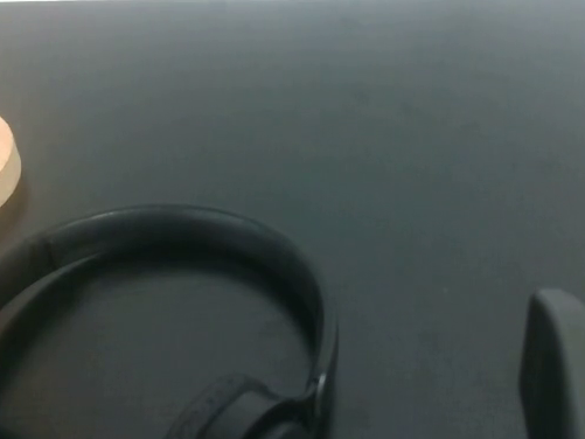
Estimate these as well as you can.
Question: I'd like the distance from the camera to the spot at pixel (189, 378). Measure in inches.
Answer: 13 inches

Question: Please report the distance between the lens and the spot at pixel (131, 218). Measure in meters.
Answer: 0.38 meters

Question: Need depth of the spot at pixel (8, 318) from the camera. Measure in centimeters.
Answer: 35 centimeters

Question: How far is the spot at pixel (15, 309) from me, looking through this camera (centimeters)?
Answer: 36 centimeters

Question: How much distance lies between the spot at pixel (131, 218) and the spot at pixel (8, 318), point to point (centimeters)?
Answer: 8 centimeters

